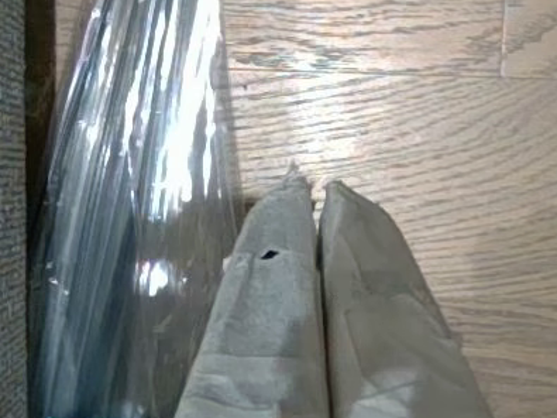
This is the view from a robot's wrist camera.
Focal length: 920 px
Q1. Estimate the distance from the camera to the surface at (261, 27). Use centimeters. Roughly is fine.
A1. roughly 55cm

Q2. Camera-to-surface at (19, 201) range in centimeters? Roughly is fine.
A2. roughly 41cm

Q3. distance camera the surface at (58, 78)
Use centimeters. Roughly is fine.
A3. roughly 54cm

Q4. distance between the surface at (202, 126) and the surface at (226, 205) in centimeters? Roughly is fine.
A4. roughly 5cm

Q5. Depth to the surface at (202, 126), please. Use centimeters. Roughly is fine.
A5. roughly 52cm

